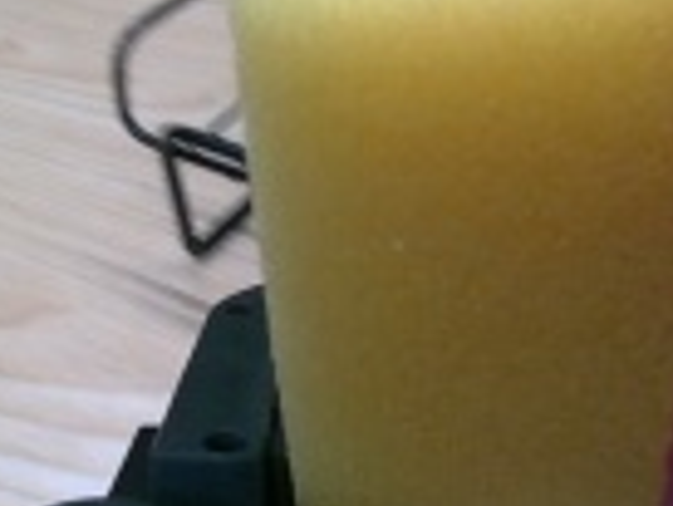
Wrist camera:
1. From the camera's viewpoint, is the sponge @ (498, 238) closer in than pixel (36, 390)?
Yes
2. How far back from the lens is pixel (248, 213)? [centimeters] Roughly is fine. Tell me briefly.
The distance from the camera to pixel (248, 213) is 30 cm.
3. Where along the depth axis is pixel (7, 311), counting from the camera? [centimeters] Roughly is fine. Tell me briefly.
Pixel (7, 311) sits 28 cm from the camera.
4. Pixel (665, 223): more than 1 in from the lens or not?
Yes
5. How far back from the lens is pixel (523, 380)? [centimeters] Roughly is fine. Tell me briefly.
The z-distance from the camera to pixel (523, 380) is 6 cm.
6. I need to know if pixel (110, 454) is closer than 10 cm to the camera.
No
